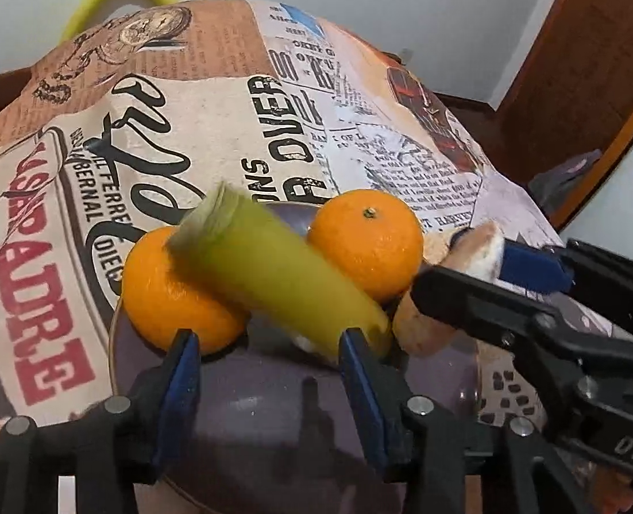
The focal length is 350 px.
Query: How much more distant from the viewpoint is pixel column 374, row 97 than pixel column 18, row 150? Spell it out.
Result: Seven inches.
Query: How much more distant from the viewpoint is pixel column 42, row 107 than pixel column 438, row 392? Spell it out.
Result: Four inches.
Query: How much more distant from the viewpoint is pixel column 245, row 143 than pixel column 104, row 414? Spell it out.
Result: Eight inches.
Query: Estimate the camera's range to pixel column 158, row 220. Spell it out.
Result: Eight inches.
